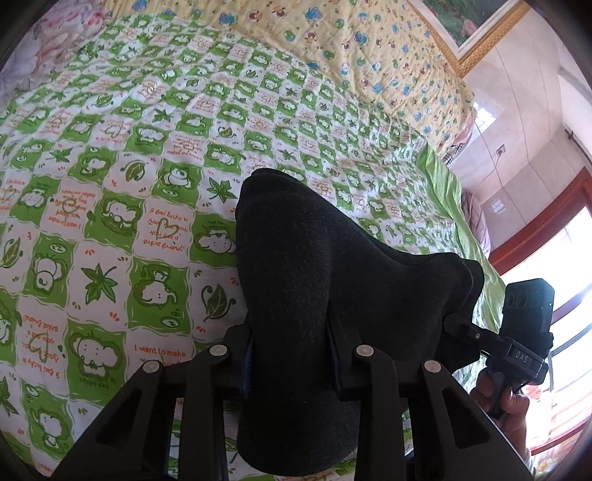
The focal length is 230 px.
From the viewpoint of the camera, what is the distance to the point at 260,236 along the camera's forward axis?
0.115 meters

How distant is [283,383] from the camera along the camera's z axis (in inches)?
3.15

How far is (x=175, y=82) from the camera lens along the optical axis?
222 mm

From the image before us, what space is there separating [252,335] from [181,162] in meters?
0.166

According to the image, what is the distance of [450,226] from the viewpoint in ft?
1.544

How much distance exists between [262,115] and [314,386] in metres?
0.333

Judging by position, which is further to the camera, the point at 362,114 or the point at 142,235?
the point at 362,114

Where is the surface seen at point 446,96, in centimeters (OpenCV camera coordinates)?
(56.0, -54.6, 53.9)

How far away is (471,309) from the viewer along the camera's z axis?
0.167m

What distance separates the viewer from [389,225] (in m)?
0.329

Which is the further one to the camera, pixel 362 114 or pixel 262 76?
pixel 362 114

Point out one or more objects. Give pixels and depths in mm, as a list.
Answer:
- checked bedspread [111,207]: 125 mm
- black pants [318,296]: 102 mm

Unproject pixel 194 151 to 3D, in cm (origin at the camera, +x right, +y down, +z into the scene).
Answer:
(-9.3, -9.3, 19.1)

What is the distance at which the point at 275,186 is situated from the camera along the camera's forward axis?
0.452 ft

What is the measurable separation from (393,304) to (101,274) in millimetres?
195

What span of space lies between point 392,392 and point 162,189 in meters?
0.192

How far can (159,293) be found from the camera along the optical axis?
122 mm

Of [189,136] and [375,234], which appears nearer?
[189,136]
